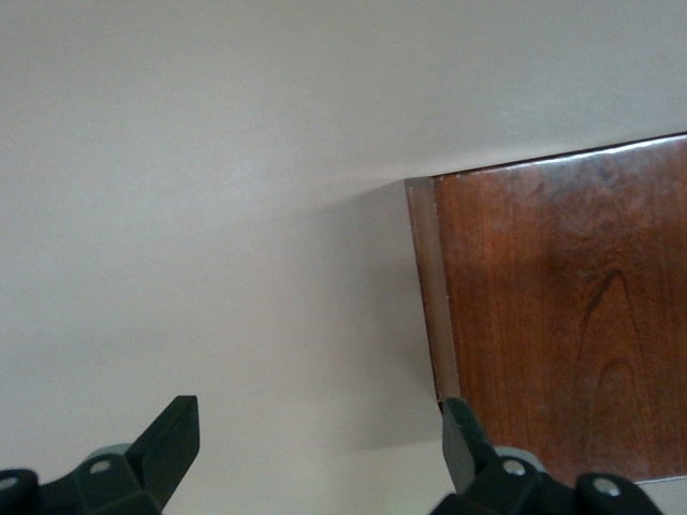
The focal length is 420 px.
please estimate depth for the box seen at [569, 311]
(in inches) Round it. 16 in or so.
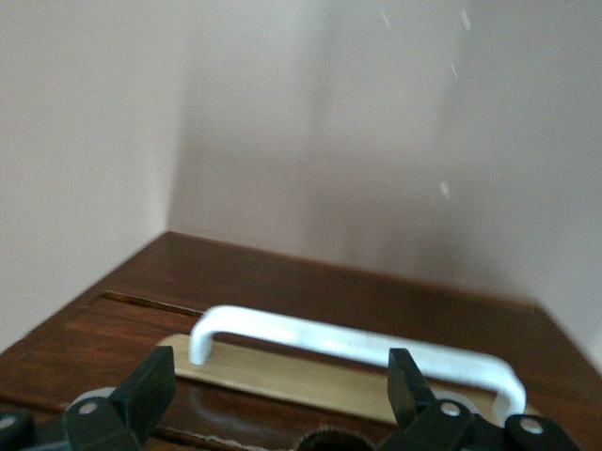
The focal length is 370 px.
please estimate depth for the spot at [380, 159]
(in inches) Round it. 12 in or so.
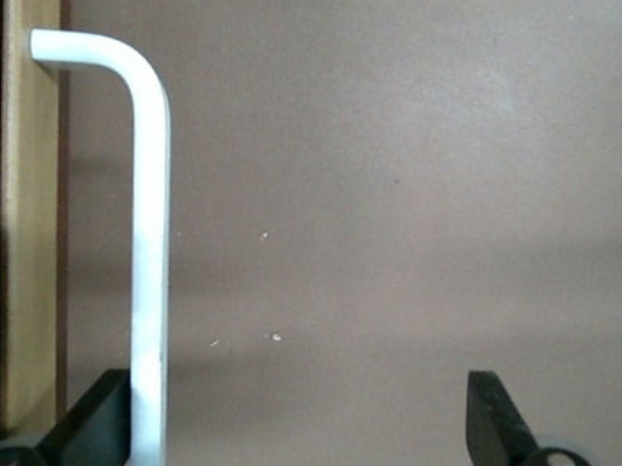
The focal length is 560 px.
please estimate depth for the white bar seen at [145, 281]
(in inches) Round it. 5 in or so.
